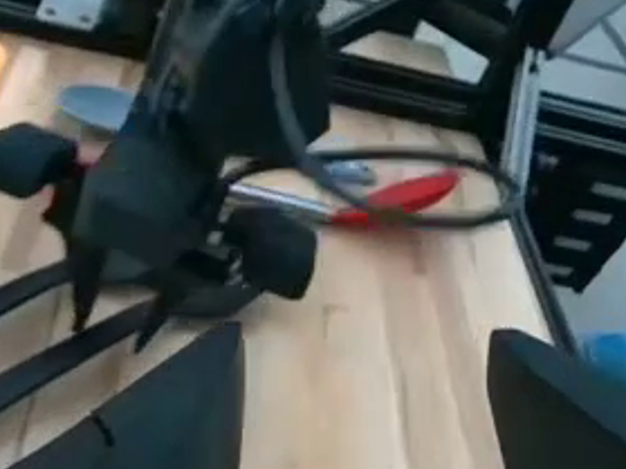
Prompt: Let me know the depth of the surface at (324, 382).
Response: 47.3 cm

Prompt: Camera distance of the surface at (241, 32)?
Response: 29.0 cm

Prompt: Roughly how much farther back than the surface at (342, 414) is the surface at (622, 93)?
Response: 257.5 cm

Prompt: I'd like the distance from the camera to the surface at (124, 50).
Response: 66.5 cm

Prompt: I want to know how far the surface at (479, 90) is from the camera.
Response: 74.6 cm

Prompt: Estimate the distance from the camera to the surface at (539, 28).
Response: 68.4 cm

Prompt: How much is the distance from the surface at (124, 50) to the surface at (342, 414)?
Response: 39.9 cm

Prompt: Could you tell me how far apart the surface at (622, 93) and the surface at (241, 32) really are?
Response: 308.7 cm

